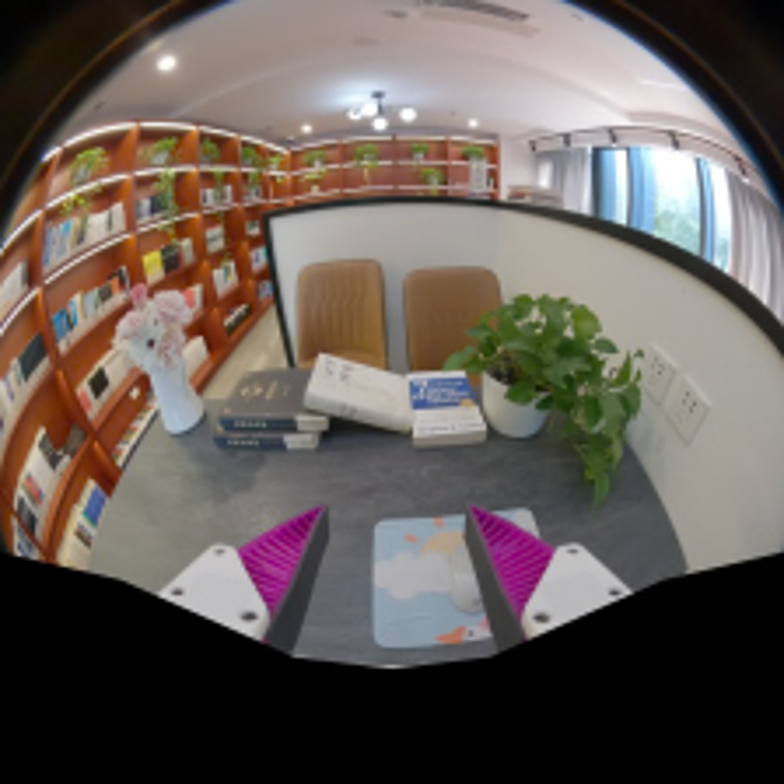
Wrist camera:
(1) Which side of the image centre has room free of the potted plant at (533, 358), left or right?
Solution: left
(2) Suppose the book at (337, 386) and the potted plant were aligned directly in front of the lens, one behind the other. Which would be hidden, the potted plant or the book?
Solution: the book
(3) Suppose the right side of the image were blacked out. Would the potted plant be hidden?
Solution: yes
